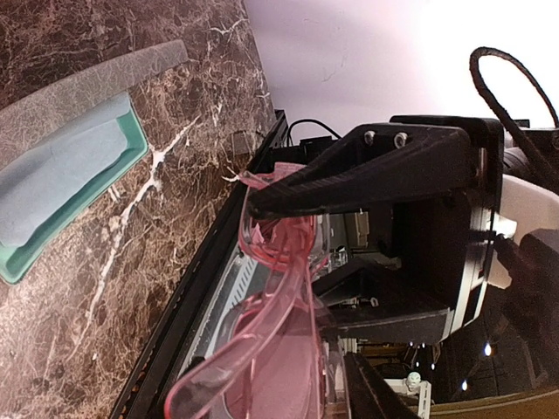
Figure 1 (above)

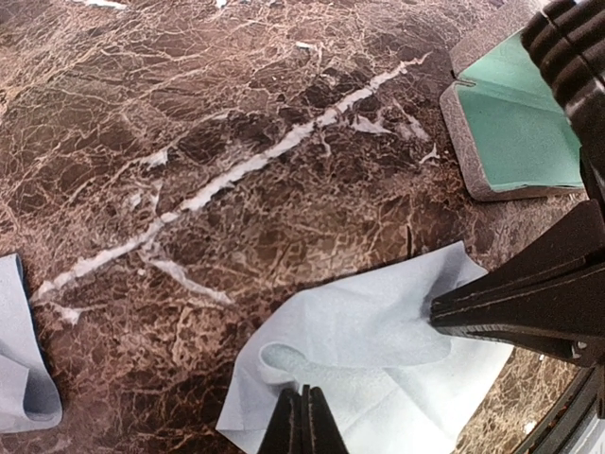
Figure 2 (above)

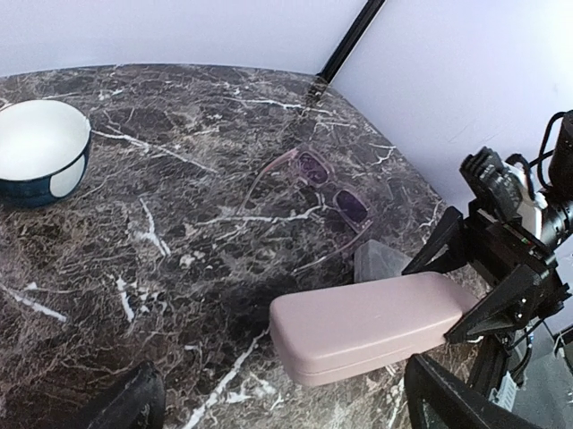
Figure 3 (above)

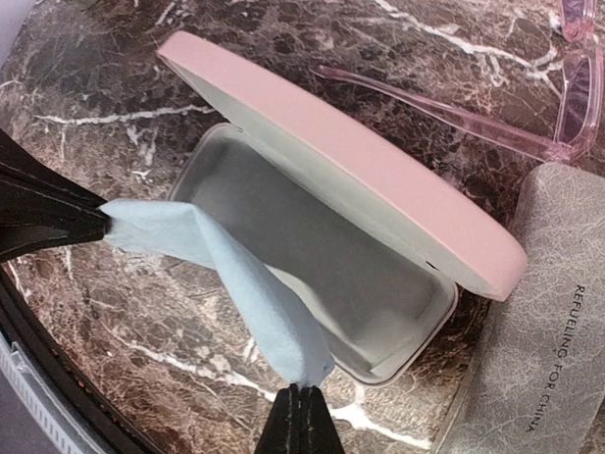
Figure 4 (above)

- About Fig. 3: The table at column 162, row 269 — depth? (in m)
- approximately 0.259 m
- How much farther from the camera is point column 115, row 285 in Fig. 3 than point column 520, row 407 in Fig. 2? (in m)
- 0.093 m
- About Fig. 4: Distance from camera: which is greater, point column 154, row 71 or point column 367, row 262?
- point column 154, row 71
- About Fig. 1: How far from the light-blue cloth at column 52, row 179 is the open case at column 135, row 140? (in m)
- approximately 0.085 m
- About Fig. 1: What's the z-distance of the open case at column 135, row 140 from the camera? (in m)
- approximately 0.226 m
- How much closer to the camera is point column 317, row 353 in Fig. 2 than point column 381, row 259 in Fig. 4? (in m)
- 0.044 m
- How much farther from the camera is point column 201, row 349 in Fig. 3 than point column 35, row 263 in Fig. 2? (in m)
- 0.129 m
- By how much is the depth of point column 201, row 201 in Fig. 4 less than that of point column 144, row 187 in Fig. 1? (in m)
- 0.053 m
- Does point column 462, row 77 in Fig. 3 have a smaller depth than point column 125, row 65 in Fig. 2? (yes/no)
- no
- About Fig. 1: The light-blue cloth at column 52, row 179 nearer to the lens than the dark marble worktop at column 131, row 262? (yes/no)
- yes
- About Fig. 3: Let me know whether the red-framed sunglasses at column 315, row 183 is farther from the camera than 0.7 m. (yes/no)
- no
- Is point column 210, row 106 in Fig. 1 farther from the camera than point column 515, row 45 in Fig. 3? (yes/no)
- no
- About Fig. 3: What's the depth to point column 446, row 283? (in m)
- approximately 0.227 m
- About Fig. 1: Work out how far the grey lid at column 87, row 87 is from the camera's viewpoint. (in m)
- approximately 0.102 m
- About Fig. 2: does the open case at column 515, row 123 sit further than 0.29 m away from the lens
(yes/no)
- no
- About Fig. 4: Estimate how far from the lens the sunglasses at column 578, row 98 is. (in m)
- approximately 0.137 m
